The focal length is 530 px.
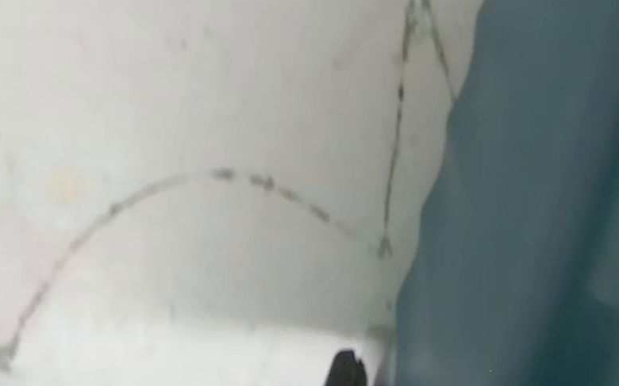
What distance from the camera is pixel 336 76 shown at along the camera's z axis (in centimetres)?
9.4

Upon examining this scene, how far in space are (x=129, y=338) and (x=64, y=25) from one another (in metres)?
0.06

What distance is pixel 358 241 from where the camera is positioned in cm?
10.7

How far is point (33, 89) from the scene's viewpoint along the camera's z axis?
9.4cm

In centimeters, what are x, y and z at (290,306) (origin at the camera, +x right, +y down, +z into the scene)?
(-0.3, 1.9, 11.2)

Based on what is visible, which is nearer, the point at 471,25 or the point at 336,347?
the point at 471,25

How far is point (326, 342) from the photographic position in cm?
11.5

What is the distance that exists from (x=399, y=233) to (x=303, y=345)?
0.095 feet

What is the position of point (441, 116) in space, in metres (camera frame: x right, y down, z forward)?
(0.025, -0.013, 0.096)

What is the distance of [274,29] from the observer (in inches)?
3.55

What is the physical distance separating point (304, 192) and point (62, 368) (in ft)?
0.18

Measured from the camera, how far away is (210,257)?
0.11m

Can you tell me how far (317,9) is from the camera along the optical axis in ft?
0.29

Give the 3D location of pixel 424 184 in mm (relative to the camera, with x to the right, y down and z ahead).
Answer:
(22, -2, 102)

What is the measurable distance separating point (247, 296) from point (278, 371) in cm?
1.7

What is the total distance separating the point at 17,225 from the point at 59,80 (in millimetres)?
26

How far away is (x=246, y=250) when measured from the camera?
0.351ft

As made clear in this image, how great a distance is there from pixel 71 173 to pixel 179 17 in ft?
0.11

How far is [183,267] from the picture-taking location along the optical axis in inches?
4.25
